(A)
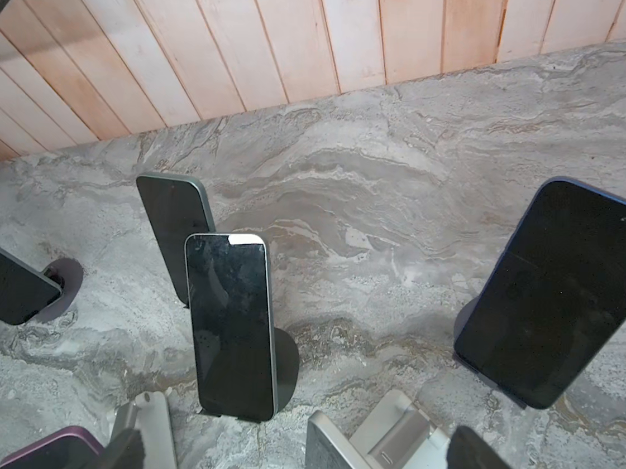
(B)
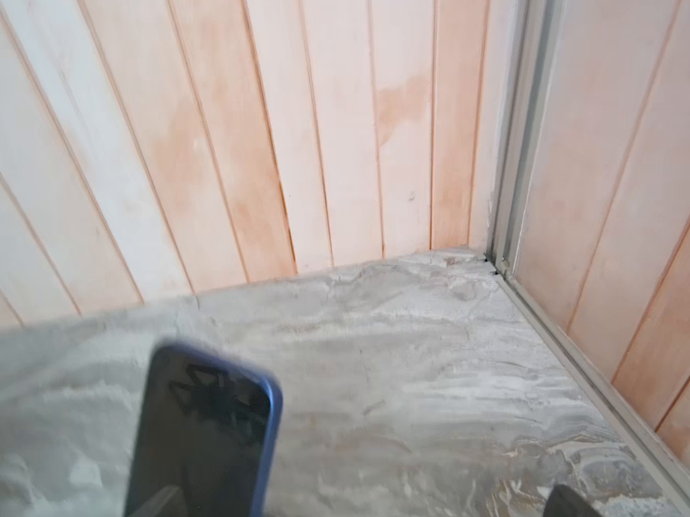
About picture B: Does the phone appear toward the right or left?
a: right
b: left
b
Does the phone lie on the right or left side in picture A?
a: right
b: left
a
